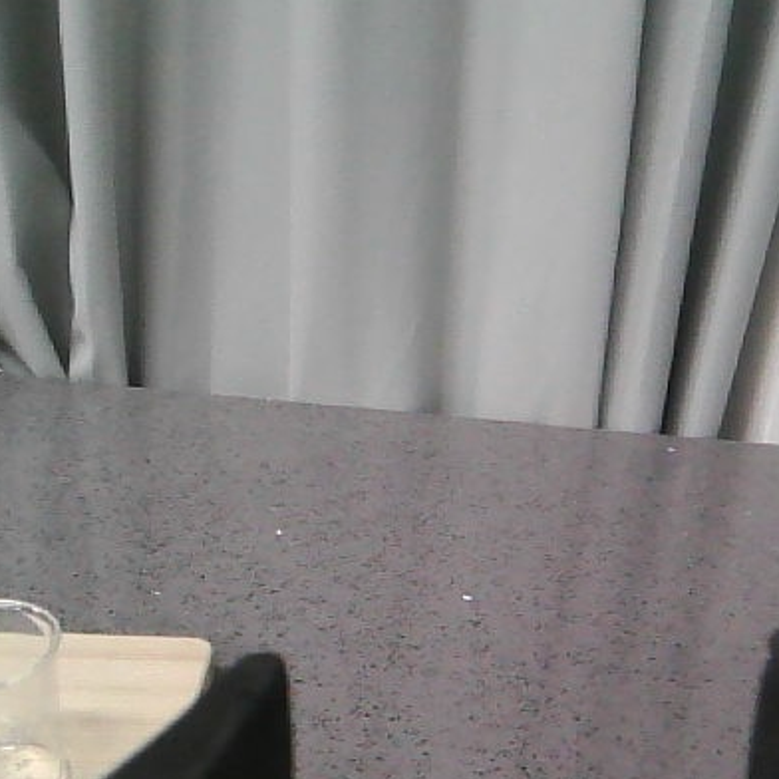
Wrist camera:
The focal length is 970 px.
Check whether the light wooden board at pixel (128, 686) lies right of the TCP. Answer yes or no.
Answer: No.
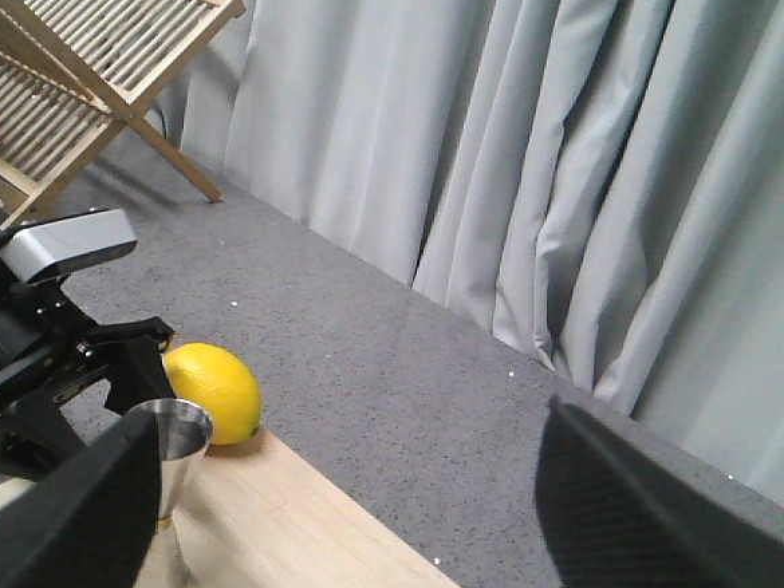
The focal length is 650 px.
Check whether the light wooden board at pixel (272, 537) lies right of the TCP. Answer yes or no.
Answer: No.
